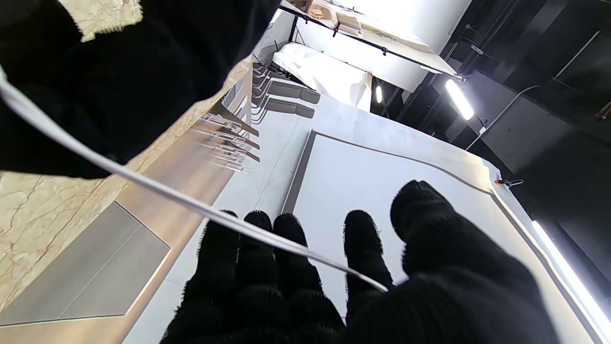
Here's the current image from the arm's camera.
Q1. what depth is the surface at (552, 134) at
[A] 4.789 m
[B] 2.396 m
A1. [B]

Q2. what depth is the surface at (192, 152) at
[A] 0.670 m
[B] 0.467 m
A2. [A]

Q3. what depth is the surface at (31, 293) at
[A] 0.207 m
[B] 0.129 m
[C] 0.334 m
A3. [C]

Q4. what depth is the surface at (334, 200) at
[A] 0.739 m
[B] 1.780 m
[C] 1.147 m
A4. [A]

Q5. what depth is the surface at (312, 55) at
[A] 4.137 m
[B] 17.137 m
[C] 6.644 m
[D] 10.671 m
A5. [A]

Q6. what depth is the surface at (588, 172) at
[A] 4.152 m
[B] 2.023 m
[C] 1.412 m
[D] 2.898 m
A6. [B]

